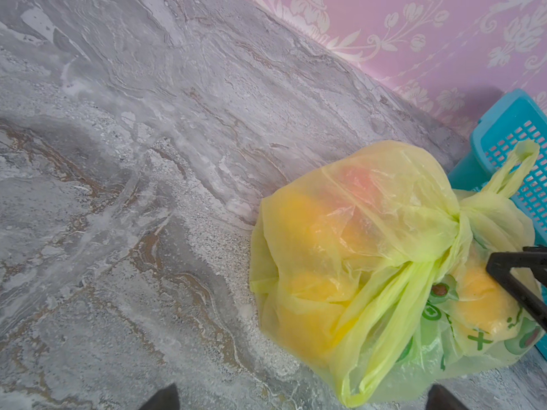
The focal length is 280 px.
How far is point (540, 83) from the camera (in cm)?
45.6
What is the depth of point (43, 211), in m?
0.20
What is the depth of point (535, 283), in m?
0.22
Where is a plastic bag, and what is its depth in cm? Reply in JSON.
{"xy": [365, 233], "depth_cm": 20.5}
